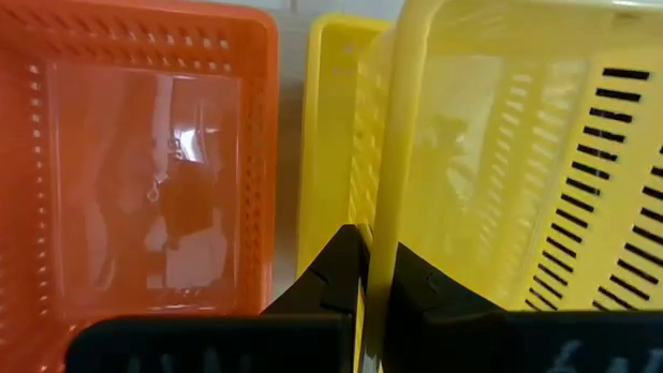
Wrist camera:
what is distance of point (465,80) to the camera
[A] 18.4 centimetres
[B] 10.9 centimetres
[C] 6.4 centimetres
A
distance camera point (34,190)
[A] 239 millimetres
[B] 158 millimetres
B
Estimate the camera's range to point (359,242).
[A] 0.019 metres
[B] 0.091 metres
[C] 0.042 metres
B
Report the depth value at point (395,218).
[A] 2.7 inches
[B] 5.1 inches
A
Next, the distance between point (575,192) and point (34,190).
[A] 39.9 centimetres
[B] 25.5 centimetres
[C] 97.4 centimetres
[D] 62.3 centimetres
B
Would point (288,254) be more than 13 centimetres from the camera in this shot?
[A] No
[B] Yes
B
